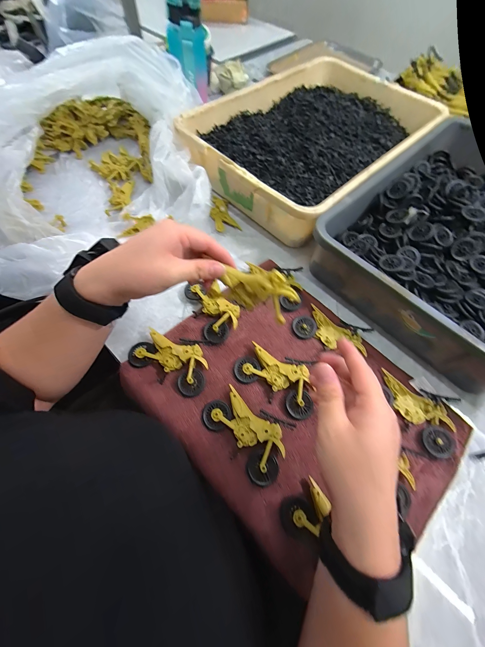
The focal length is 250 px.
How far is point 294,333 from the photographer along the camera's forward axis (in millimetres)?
387

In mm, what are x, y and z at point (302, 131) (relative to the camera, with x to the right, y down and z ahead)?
(131, -420, 538)

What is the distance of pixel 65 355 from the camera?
0.264m

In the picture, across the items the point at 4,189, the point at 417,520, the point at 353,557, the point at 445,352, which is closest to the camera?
the point at 353,557

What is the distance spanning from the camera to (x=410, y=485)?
298 millimetres

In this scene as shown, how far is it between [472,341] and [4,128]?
0.785 m

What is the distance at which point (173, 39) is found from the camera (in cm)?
50.1

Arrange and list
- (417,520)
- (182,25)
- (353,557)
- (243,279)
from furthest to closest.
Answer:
(182,25)
(417,520)
(243,279)
(353,557)

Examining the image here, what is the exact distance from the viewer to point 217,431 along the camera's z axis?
321 mm

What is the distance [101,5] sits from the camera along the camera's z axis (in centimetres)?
69.1

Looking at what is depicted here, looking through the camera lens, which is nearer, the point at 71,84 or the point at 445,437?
the point at 445,437

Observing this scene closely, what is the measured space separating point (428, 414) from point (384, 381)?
0.066m

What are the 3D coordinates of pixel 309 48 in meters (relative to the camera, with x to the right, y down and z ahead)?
(0.225, -0.927, 0.829)

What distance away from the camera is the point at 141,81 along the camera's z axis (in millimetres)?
506

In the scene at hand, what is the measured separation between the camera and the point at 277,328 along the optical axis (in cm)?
39.0

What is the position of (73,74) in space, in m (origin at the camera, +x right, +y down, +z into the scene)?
(-0.289, -0.426, 0.421)

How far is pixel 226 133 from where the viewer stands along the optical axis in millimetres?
526

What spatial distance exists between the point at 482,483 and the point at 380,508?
0.277 meters

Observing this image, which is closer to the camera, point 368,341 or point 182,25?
point 368,341

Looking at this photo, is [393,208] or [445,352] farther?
[393,208]

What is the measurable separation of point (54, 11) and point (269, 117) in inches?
25.79

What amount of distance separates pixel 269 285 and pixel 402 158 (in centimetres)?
44.2

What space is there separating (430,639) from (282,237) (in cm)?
54.7
